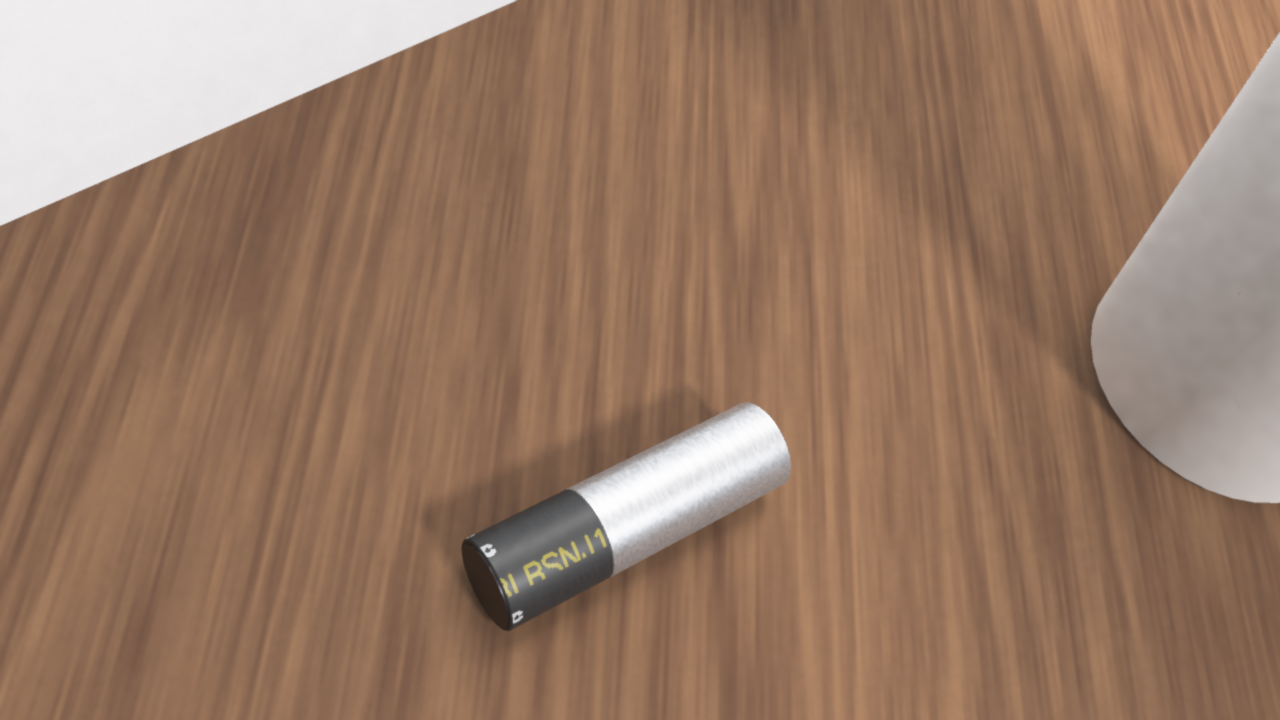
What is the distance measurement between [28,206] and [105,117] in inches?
0.76

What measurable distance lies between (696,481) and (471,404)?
0.04m

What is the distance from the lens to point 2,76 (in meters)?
0.18

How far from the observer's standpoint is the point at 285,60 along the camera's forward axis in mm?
220

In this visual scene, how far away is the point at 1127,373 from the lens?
0.22 metres

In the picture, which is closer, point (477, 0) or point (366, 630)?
point (366, 630)

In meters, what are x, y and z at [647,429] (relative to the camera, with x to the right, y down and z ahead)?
(0.001, 0.011, 0.208)

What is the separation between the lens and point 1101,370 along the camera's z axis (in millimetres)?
230

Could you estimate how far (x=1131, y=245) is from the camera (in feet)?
0.83

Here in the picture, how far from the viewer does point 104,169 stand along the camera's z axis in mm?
210

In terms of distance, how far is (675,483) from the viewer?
18.7cm

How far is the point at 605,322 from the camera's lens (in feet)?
0.71

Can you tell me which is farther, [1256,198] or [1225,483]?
[1225,483]

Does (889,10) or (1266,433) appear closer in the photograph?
(1266,433)

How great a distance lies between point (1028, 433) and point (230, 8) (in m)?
0.15

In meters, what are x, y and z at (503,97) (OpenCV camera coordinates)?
(-0.025, -0.049, 0.239)
